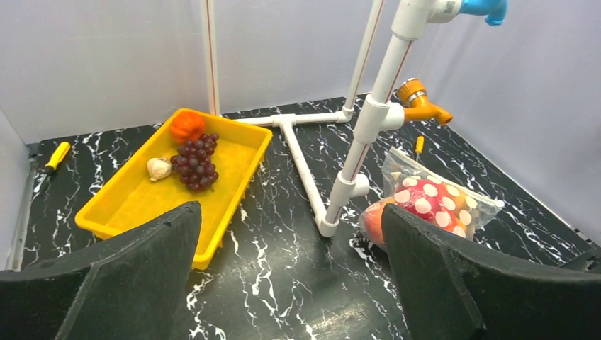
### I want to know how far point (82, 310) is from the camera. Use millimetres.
67 millimetres

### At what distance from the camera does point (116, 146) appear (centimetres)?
73.2 centimetres

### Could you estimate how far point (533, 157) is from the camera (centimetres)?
81.9 centimetres

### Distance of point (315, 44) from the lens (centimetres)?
85.7 centimetres

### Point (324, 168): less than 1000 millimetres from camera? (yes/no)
yes

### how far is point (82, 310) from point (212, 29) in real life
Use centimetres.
65.0 centimetres

